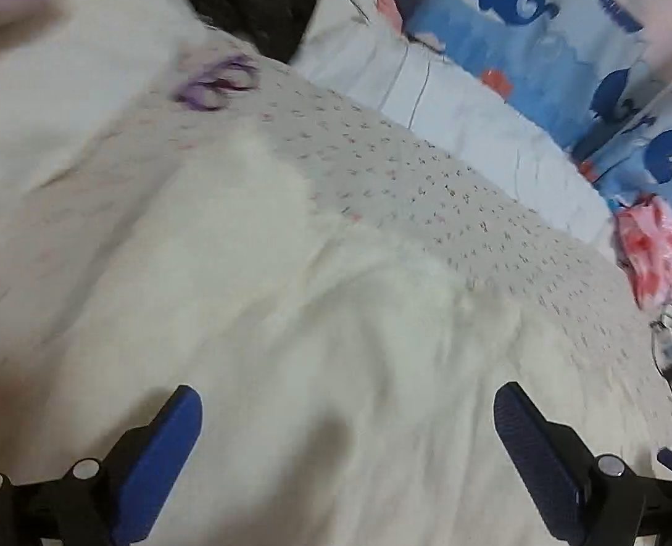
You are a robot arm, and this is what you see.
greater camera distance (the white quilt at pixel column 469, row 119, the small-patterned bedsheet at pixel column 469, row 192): the white quilt
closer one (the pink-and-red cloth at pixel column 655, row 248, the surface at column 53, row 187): the surface at column 53, row 187
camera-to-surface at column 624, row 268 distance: 29.6 inches
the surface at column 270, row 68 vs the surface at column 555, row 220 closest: the surface at column 270, row 68
